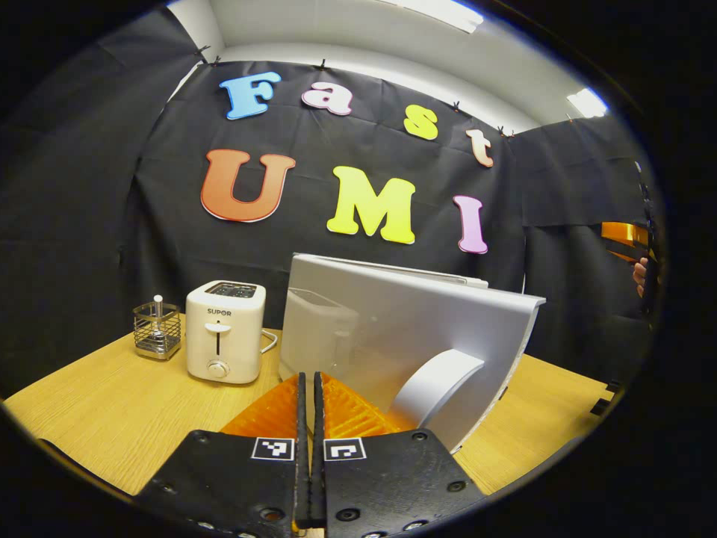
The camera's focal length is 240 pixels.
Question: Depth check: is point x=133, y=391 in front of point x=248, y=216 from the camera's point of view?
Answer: yes

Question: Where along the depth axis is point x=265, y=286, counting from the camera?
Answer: approx. 26.9 inches

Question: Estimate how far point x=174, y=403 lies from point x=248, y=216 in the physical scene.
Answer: approx. 24.3 inches

